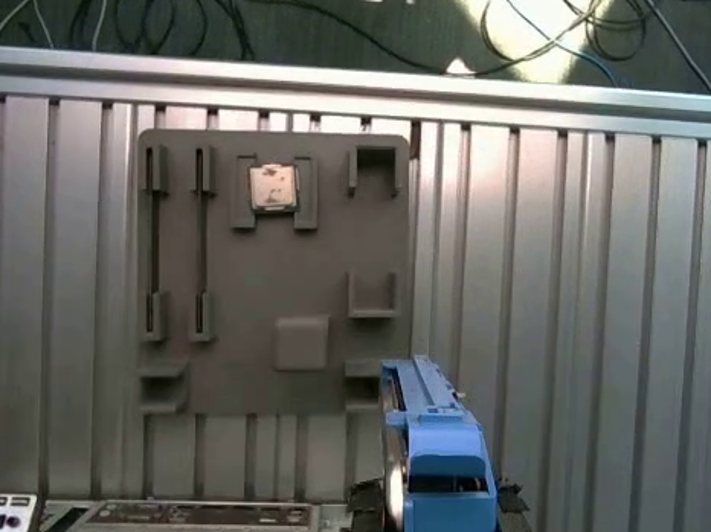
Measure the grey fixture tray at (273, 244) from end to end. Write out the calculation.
Real size ≈ 21.7 cm
Edges: (273, 133), (273, 413)
Apparent size = 413 − 133 = 280 px
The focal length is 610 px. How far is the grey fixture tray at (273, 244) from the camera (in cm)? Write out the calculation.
Distance from the camera = focal length × real size / apparent size = 610 × 21.7 / 280 = 47.3 cm
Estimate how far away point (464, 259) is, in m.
0.48
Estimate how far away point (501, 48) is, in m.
1.30
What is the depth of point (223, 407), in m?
0.47
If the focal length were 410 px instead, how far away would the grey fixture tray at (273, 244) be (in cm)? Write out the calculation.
Distance from the camera = focal length × real size / apparent size = 410 × 21.7 / 280 = 31.8 cm
